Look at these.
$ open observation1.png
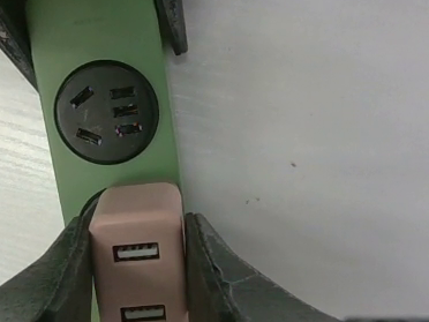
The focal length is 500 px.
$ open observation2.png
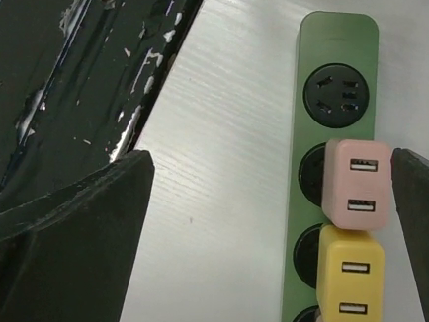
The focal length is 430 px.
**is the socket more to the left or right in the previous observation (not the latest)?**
Left.

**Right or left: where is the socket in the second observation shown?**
Right.

